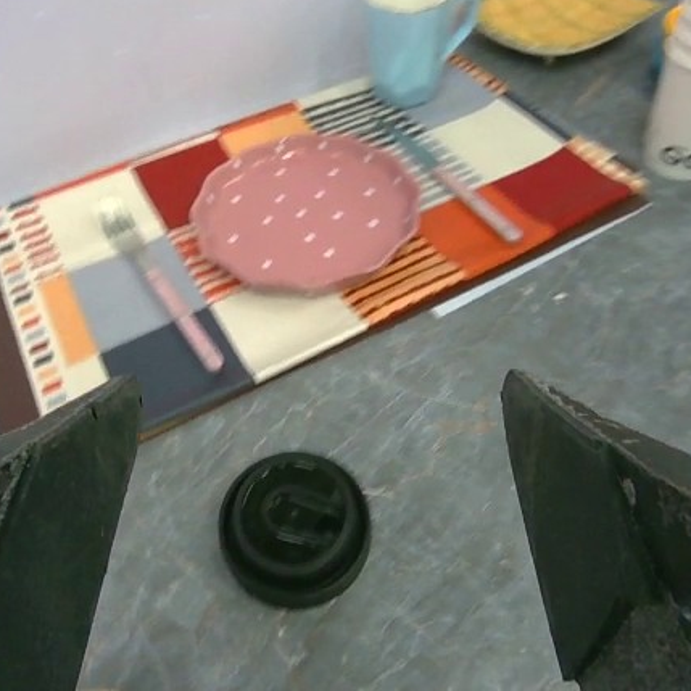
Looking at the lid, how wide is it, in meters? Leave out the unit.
0.088
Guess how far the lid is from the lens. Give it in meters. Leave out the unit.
0.361
